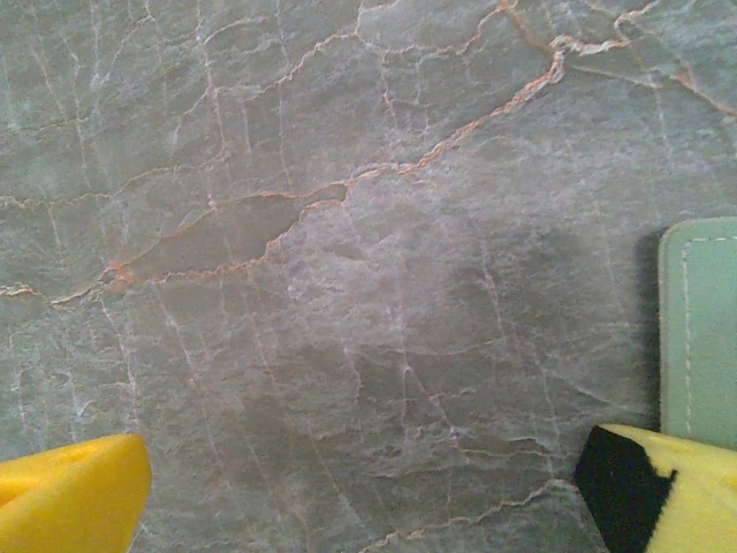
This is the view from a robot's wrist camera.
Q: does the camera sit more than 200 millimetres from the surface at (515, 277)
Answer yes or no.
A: No
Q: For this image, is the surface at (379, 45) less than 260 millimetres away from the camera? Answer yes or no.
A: Yes
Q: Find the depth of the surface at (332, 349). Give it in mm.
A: Around 109 millimetres
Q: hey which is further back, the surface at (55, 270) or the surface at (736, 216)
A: The surface at (55, 270)
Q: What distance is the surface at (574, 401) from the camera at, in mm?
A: Around 93 millimetres
